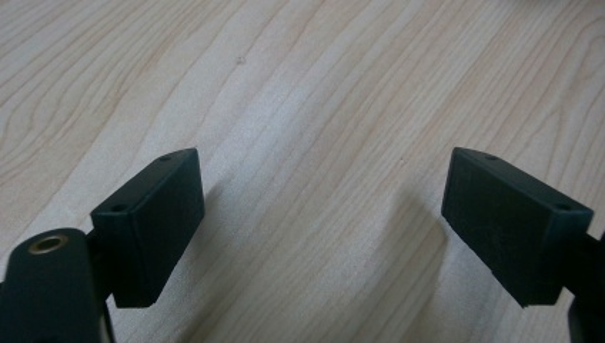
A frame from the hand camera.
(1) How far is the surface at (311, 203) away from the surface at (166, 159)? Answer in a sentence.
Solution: In the real scene, the surface at (311, 203) and the surface at (166, 159) are separated by 1.8 in, point to point.
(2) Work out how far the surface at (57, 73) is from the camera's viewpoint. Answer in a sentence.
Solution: The surface at (57, 73) appears at a camera distance of 4.7 in.
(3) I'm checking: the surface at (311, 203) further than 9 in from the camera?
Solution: No
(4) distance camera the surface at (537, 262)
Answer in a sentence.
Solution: The distance from the camera to the surface at (537, 262) is 2.5 in.
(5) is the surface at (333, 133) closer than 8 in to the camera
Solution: Yes
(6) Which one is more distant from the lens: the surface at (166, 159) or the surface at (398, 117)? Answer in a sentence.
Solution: When the surface at (166, 159) and the surface at (398, 117) are compared by camera distance, the farther is the surface at (398, 117).
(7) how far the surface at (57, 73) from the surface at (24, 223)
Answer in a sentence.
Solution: The distance of the surface at (57, 73) from the surface at (24, 223) is about 2.4 in.
